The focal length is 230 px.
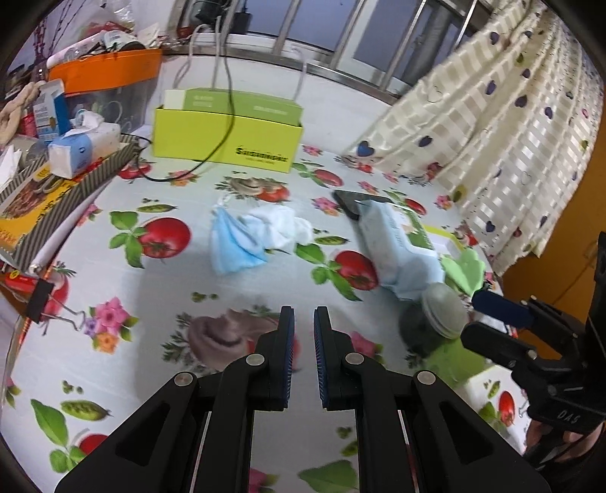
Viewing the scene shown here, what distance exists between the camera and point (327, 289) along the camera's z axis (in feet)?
0.86

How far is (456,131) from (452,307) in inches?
20.50

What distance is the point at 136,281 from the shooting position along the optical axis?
7.44 inches

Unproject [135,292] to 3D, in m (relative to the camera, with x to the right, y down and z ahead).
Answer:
(-0.160, 0.037, 0.182)

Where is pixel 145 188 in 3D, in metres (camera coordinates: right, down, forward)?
(-0.232, -0.098, 0.281)

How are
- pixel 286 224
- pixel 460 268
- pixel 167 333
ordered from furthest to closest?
pixel 460 268, pixel 286 224, pixel 167 333

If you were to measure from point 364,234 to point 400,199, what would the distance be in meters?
0.27

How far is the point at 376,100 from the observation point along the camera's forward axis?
478 mm

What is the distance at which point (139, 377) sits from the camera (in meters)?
0.14

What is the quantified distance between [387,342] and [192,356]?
20.0 centimetres

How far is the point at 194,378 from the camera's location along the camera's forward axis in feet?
0.21

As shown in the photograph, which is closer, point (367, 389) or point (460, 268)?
point (367, 389)

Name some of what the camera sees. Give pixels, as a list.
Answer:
- curtain [492, 125]

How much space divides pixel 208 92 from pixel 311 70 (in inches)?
11.11

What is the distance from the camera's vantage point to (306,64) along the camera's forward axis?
0.42 metres

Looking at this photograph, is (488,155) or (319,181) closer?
(319,181)

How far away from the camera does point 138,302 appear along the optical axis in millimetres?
177

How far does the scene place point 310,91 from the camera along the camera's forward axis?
18.28 inches
